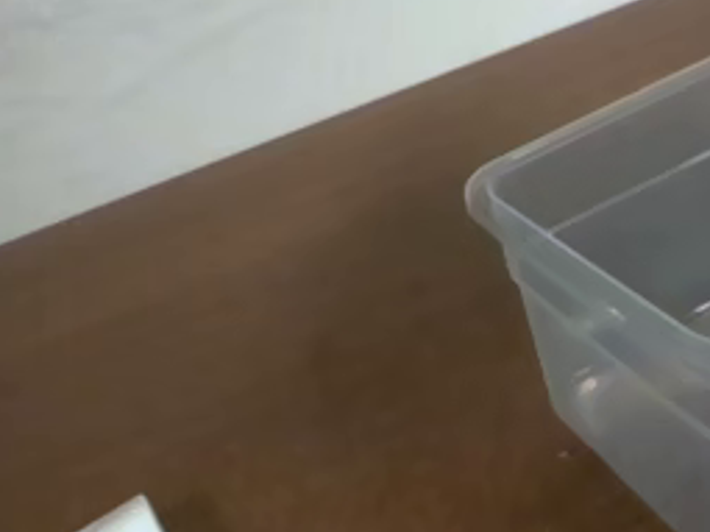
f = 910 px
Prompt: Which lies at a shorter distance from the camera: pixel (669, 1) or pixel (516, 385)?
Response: pixel (516, 385)

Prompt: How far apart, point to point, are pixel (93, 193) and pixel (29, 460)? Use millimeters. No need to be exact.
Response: 252

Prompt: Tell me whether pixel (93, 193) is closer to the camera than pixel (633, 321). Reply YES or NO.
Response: NO.

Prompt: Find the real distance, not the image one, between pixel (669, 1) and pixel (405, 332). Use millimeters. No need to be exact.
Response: 372

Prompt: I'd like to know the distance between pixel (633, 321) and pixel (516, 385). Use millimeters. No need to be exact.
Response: 139

